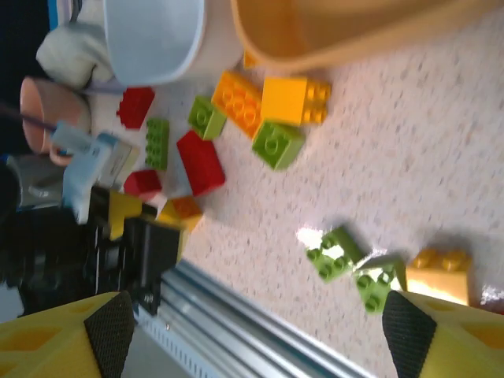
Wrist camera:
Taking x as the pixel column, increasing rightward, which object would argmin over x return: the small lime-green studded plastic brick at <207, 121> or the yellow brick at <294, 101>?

the small lime-green studded plastic brick

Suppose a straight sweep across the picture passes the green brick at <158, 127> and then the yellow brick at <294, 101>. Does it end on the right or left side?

right

